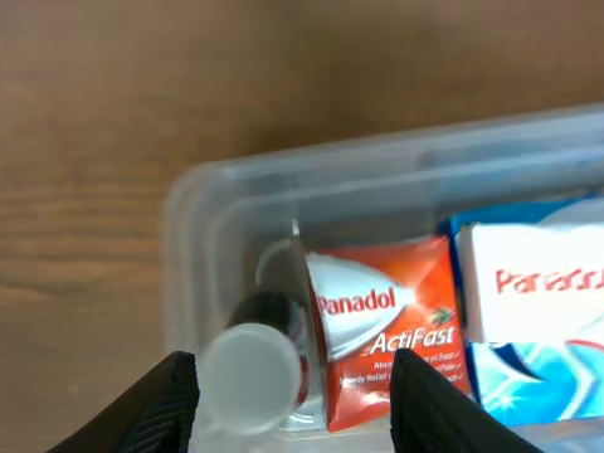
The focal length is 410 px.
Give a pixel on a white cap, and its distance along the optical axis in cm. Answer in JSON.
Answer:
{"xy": [252, 370], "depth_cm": 11.3}

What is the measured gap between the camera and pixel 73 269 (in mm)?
236

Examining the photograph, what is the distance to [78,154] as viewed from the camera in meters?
0.25

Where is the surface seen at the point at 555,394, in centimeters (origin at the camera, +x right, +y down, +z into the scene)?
(11.8, 7.9, 19.5)

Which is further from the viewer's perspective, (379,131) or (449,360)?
(379,131)

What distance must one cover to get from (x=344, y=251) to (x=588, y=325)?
4.39 inches

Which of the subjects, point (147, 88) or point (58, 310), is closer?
point (58, 310)

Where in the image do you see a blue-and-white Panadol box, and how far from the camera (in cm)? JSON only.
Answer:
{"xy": [564, 313], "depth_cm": 18.0}

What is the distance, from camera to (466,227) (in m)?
0.19

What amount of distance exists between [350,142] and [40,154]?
194 millimetres

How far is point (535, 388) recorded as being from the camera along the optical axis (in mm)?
195

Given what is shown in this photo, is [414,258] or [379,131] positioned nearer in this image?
[414,258]

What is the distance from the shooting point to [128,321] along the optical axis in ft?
0.76

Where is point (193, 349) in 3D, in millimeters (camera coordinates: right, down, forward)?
(-62, 69, 227)

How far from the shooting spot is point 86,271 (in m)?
0.24

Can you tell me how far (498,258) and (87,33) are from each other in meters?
0.28

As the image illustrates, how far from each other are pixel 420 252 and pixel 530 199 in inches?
3.69

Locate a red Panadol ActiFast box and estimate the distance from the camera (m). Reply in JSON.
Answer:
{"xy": [381, 320], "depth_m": 0.182}

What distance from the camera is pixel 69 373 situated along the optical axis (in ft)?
0.74

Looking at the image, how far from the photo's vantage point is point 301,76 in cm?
25.8
